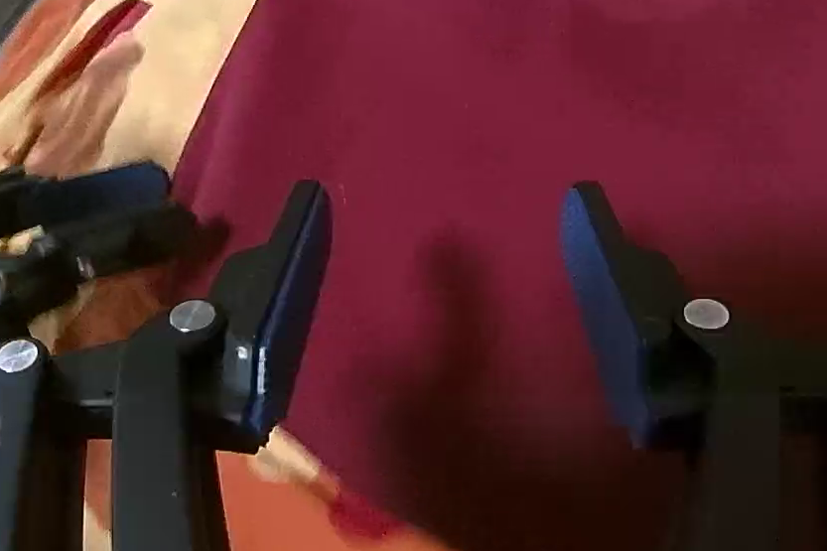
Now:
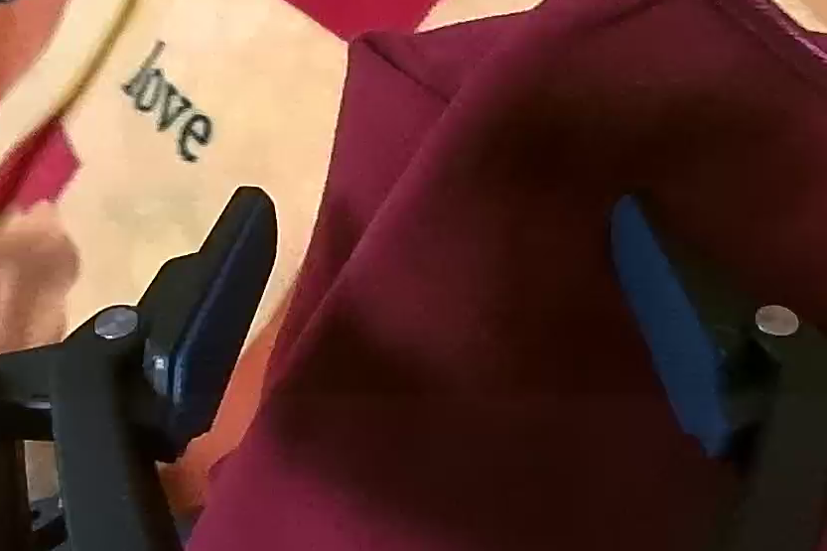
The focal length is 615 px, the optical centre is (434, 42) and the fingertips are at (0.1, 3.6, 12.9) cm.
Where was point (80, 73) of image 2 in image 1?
out of view
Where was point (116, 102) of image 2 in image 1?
out of view
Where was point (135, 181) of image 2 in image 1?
[184, 3]
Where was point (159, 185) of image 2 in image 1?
[200, 1]
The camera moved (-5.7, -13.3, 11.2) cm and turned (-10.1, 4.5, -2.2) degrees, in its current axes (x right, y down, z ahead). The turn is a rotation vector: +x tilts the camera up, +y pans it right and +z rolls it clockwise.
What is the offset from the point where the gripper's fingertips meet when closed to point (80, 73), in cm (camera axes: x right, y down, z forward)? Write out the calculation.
Same point in image 1: out of view, so can't triangulate
Estimated depth ≈ 23.1 cm
Right of the camera ≈ -15.1 cm
Down from the camera ≈ 1.4 cm
From the fingertips = (right, down, depth) − fingertips = (-15.1, 1.4, 23.1) − (0.1, 3.6, 12.9) = (-15.2, -2.2, 10.2) cm
Between the fingers? no
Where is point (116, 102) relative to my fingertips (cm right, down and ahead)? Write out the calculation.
Same point in image 1: out of view, so can't triangulate
Estimated depth ≈ 21.6 cm
Right of the camera ≈ -12.4 cm
Down from the camera ≈ 2.4 cm
From the fingertips = (right, down, depth) − fingertips = (-12.4, 2.4, 21.6) − (0.1, 3.6, 12.9) = (-12.5, -1.2, 8.7) cm
Between the fingers? no
